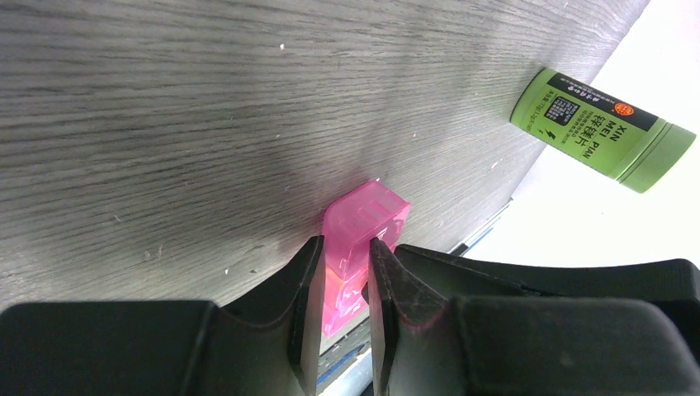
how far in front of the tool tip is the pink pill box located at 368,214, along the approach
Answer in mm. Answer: 5 millimetres.
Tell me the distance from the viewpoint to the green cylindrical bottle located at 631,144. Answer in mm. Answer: 230 millimetres.
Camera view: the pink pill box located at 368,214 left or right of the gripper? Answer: Right.
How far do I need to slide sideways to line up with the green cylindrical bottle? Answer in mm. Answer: 187 millimetres right.
